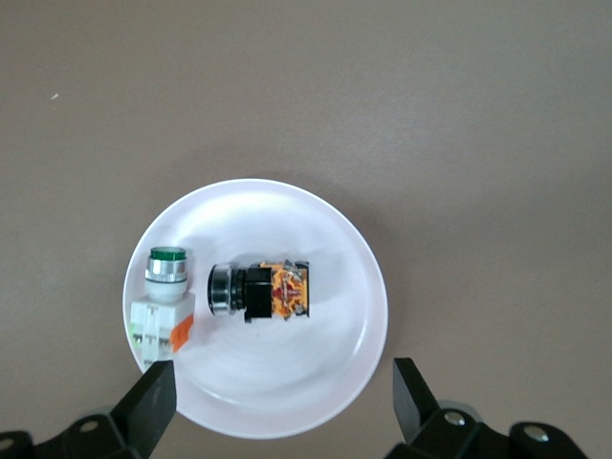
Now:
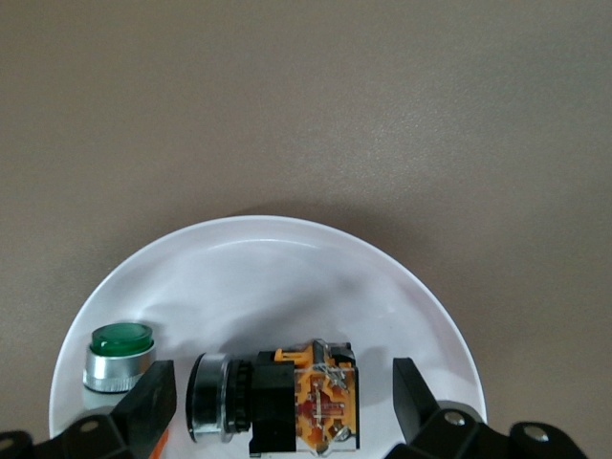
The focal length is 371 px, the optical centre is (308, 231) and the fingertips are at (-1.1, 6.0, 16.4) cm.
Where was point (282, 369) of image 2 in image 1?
[264, 274]
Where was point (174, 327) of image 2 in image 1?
[198, 250]
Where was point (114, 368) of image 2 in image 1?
[164, 268]
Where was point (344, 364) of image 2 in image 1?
[302, 268]
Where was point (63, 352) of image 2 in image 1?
[131, 262]
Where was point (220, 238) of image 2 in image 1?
[228, 193]
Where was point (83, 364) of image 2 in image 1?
[145, 267]
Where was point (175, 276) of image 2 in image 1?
[199, 219]
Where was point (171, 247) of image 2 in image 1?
[197, 198]
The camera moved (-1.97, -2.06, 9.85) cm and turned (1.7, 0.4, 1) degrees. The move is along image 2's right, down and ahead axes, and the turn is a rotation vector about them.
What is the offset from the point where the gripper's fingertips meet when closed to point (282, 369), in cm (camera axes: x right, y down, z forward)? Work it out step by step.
In image 1: (264, 274)
Lens distortion: small
With the camera's turn undone = (264, 274) rotated by (-1.7, -0.4, -1) degrees = (262, 286)
Shift in y = 286 - 369 = -83 px
Pixels from centre = 286 - 231 = 55 px
Depth = (focal length × move down - pixels from centre × move ahead) / shift = (371 × (-2.06) - 55 × 9.85) / (-83) = (-764.26 - 541.75) / (-83) = -1306.01 / (-83) = 15.7 cm
Right of the camera = (x - centre x) × depth / focal length = (282 - 308) × 15.7 / 371 = -1.1 cm
Down from the camera = (y - centre y) × depth / focal length = (369 - 231) × 15.7 / 371 = 5.8 cm
From the fingertips = (right, down, depth) - fingertips = (-1.1, 5.8, 15.7) - (-1.1, 6.0, 16.4) = (0.0, -0.2, -0.7) cm
Between the fingers? yes
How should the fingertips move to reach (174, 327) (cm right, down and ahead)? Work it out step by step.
In image 1: (198, 250)
Lens distortion: small
With the camera's turn undone = (198, 250) rotated by (-1.7, -0.4, -1) degrees = (195, 263)
Shift in y = 263 - 327 = -64 px
Pixels from centre = 263 - 231 = 32 px
Depth = (focal length × move down - pixels from centre × move ahead) / shift = (371 × (-2.06) - 32 × 9.85) / (-64) = (-764.26 - 315.2) / (-64) = -1079.46 / (-64) = 16.9 cm
Right of the camera = (x - centre x) × depth / focal length = (174 - 308) × 16.9 / 371 = -6.1 cm
Down from the camera = (y - centre y) × depth / focal length = (327 - 231) × 16.9 / 371 = 4.4 cm
From the fingertips = (right, down, depth) - fingertips = (-6.1, 4.4, 16.9) - (-1.1, 6.0, 16.4) = (-5.0, -1.6, 0.5) cm
Between the fingers? no
